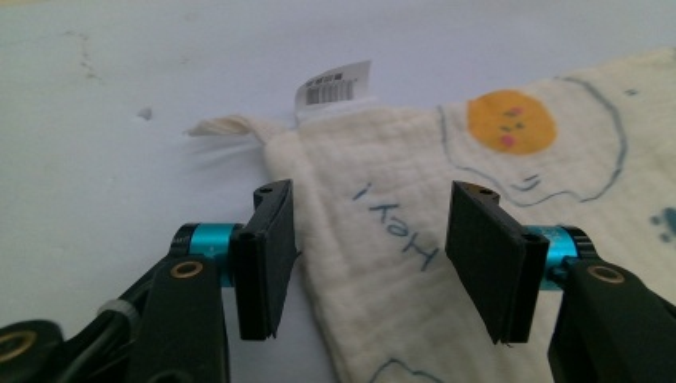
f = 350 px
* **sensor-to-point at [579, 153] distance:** 13.8 cm.
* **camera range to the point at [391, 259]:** 11.2 cm.
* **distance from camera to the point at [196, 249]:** 7.4 cm.
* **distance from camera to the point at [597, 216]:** 12.3 cm.
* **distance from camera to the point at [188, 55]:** 15.9 cm.
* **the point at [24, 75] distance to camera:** 14.8 cm.
